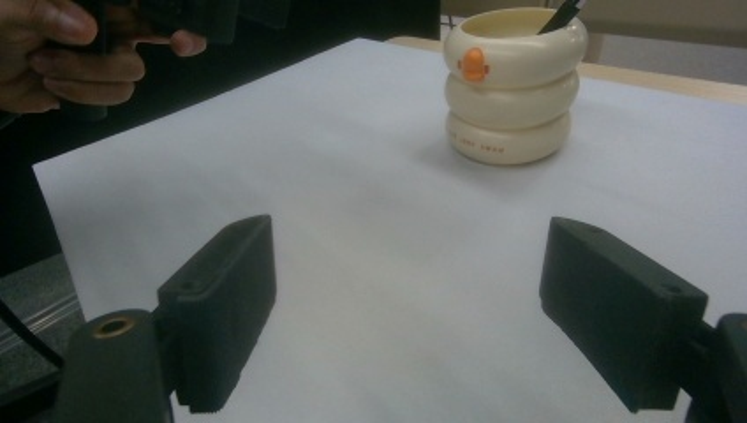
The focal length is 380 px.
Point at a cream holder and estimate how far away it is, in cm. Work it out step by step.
Pixel: (511, 83)
Edges: (446, 85), (578, 85)
Size in pixels = 578 − 446 = 132 px
Physical size ≈ 9.7 cm
Depth = focal length × physical size / size in pixels = 380 × 9.7 / 132 = 27.9 cm
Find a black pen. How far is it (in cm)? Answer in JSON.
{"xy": [555, 23], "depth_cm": 26.3}
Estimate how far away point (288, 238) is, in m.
0.281
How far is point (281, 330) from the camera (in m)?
0.221
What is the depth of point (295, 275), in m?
0.253
